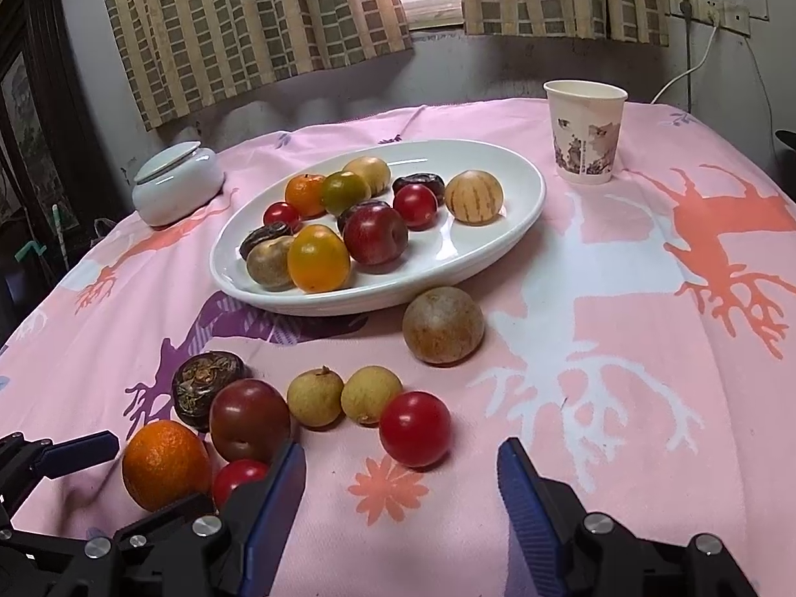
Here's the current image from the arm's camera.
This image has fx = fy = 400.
Which direction, right or left, gets the dark brown fruit at (207, 386) over to the brown round fruit at (442, 325)?
=> Right.
For the white oval plate at (512, 181), the stationary target, which direction must the white lidded jar at (179, 184) be moved horizontally in the image?
=> Right.
To place the paper cup at (585, 130) at the dark brown fruit at (207, 386), which direction across the image would it travel, left or right?
=> Left.
Is the paper cup at (585, 130) positioned on the right or on the left of the dark plum at (249, 418), as seen in the image?
=> Right.
Hey, can you tell me whether the white lidded jar at (179, 184) is closer to the camera or farther from it than the dark brown fruit at (207, 386)?
=> Farther.
